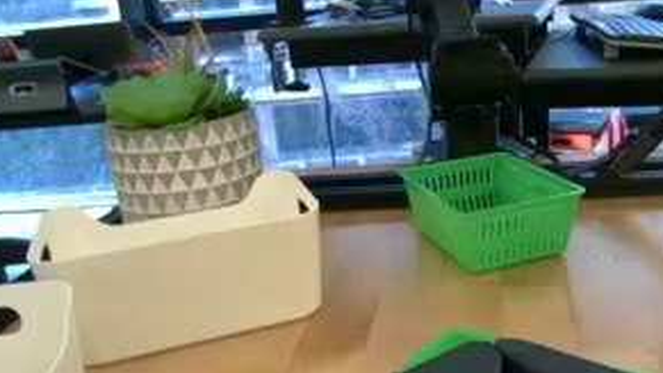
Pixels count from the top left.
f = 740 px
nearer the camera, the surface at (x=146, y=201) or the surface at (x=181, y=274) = the surface at (x=181, y=274)
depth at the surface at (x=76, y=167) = 360 centimetres
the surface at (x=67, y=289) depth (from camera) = 45 centimetres
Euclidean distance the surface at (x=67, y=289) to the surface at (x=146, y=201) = 21 centimetres
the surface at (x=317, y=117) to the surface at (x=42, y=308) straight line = 97 centimetres
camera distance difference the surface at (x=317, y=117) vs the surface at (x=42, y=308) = 94 centimetres
